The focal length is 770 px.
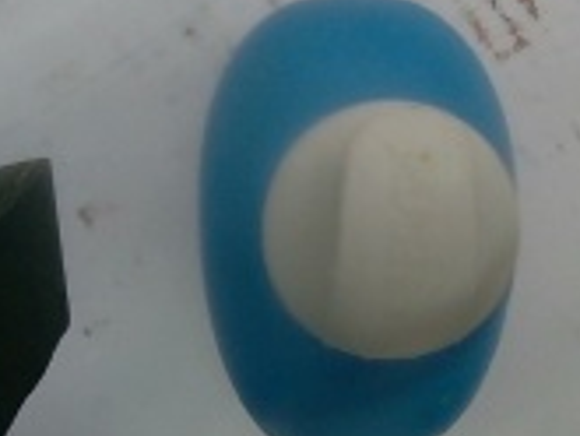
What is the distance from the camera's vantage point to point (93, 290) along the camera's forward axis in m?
0.285

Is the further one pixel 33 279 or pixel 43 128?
pixel 43 128

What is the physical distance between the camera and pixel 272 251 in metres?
0.096

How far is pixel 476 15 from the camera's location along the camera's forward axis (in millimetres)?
278

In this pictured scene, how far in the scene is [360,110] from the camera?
0.089 meters

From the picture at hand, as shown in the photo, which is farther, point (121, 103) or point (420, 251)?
point (121, 103)

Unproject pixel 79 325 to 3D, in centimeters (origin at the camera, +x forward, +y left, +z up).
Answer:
(28.6, 7.7, -3.9)

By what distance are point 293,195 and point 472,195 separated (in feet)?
0.070

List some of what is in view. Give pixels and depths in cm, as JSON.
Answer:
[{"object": "bottle", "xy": [300, 385], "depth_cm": 11.5}]

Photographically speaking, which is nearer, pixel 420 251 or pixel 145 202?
pixel 420 251

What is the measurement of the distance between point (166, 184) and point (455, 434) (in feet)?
0.477

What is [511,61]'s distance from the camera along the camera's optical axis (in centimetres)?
28.1

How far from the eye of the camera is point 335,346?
0.325 feet

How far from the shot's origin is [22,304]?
93 millimetres

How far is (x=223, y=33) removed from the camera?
0.901ft

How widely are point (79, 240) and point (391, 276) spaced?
21.3 cm

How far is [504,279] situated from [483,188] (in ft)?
0.049

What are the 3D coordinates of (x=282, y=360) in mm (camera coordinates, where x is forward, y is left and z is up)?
(114, 1, -20)
